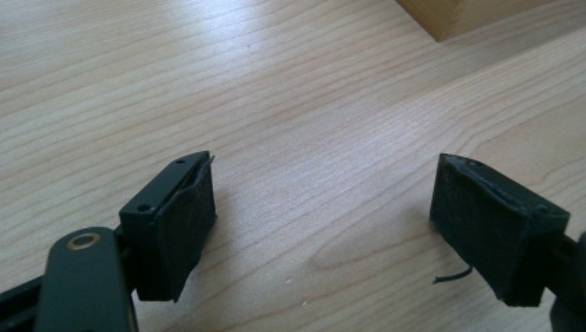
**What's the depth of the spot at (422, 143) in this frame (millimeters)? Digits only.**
119

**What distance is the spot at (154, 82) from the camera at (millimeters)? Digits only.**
132

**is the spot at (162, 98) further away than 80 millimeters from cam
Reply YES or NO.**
YES.

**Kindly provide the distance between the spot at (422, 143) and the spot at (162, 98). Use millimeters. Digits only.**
109

